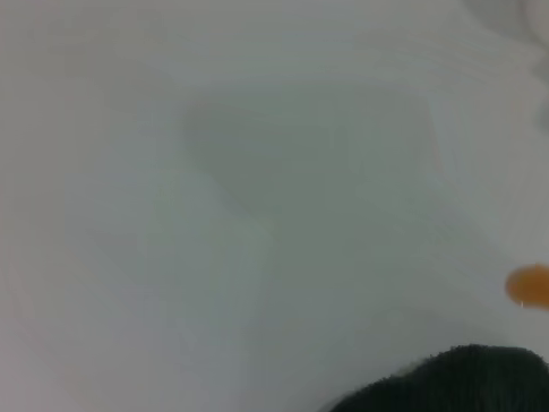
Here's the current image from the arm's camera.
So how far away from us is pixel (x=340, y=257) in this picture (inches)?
roughly 10.3 in
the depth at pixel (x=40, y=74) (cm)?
roughly 28.8 cm
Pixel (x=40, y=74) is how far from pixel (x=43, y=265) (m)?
roughly 0.090 m
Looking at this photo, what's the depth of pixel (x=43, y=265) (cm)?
roughly 24.2 cm
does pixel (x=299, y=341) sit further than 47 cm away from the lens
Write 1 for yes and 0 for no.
0
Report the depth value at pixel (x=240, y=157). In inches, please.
roughly 11.0 in
